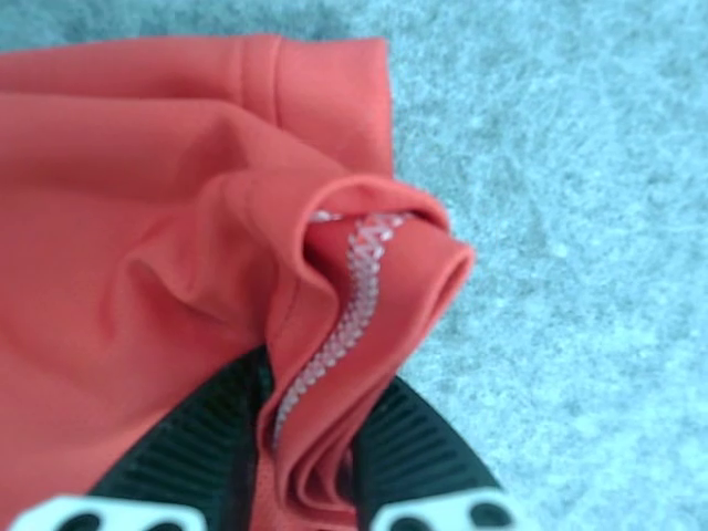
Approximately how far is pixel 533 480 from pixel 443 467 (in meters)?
0.061

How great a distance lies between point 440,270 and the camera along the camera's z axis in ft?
0.259

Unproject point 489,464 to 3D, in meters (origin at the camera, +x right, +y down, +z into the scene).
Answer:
(0.037, 0.052, 0.130)

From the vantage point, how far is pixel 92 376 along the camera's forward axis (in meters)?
0.114

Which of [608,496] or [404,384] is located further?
[608,496]

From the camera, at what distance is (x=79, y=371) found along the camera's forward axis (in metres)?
0.114

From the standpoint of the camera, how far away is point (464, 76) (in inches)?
4.30

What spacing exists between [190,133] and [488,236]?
0.068 meters

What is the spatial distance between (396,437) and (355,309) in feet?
0.081

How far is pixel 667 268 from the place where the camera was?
0.117 meters

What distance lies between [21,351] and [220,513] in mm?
69

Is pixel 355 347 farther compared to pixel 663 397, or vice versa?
pixel 663 397

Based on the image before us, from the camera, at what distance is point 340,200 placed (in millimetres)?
85

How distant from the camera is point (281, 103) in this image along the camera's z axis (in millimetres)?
95

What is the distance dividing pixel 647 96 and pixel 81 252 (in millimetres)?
124

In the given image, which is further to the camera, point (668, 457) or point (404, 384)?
point (668, 457)

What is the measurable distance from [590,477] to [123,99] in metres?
0.140

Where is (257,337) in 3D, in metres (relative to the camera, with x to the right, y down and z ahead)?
(-0.020, 0.017, 0.112)

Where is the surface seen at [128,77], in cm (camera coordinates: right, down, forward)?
(-4.1, -3.4, 9.4)

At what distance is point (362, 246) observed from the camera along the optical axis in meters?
0.085

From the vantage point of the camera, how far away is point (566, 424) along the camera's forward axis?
0.415 ft
